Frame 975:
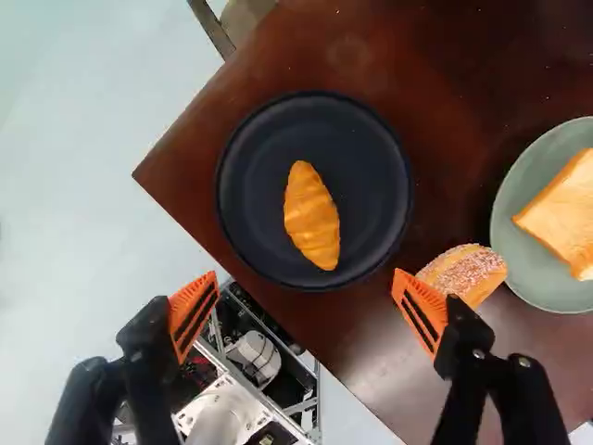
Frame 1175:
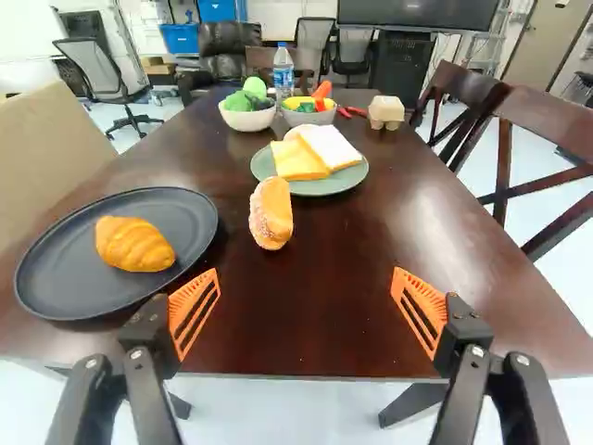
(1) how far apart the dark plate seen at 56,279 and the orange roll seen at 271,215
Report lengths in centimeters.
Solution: 28.6 cm
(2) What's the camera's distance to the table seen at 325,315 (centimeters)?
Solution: 25.3 cm
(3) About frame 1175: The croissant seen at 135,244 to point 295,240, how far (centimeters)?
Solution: 19.9 cm
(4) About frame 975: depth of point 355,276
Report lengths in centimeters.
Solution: 30.6 cm
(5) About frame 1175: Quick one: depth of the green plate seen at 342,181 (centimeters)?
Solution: 44.8 cm
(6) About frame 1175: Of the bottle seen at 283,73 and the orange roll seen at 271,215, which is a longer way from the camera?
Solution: the bottle
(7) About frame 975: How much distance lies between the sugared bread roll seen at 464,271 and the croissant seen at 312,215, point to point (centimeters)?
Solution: 18.8 cm
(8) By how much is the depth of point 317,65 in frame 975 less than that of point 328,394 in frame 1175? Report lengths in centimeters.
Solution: 49.7 cm
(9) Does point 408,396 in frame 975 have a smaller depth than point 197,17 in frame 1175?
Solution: yes
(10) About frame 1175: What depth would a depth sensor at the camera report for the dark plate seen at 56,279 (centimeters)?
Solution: 27.4 cm
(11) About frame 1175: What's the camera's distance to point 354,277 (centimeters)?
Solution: 29.2 cm
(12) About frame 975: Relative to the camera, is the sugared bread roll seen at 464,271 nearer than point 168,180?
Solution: yes
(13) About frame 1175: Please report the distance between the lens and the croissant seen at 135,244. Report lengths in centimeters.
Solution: 25.1 cm
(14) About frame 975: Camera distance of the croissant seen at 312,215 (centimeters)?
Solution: 26.3 cm
